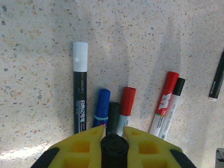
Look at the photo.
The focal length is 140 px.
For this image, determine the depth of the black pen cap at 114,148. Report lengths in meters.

0.071 m

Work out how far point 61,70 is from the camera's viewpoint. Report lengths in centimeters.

14.8 cm

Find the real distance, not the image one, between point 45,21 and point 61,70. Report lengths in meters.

0.051 m

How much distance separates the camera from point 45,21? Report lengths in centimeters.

13.1 cm

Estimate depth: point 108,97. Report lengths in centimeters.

16.5 cm

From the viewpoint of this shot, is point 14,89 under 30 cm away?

yep

